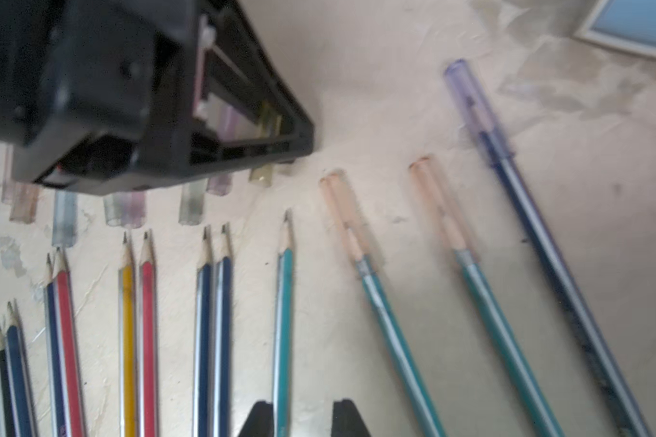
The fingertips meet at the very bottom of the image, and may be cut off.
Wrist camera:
[request] How far does the arm still need to advance before the fingertips are even with the teal pencil near (435, 193) in cm? Answer in a sentence.
[reply] I'd say 7.1 centimetres.
[request] What's the left-right and up-down distance between where the gripper is pointing and the teal pencil near (435, 193) in cm? Tell me briefly.
[reply] 5.6 centimetres to the right and 4.2 centimetres up.
